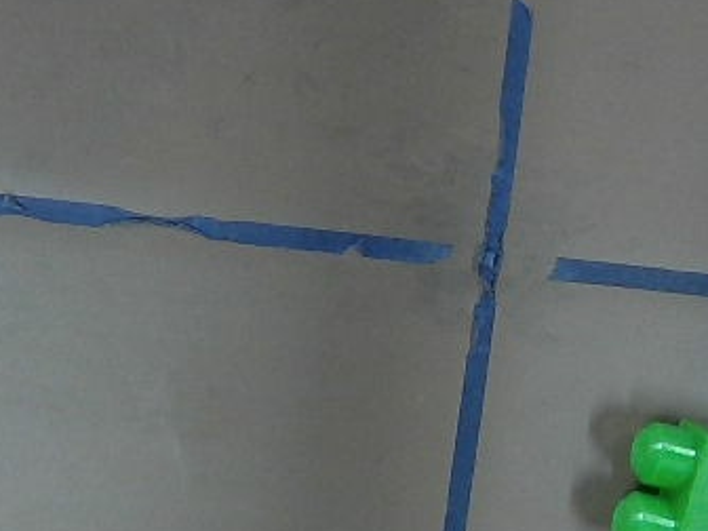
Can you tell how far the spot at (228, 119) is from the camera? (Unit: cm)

42.4

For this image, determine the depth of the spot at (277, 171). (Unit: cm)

42.6

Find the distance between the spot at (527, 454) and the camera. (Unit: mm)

440

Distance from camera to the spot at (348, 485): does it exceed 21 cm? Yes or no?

yes

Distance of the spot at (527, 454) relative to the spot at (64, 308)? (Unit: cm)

21.6

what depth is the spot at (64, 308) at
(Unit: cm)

42.5

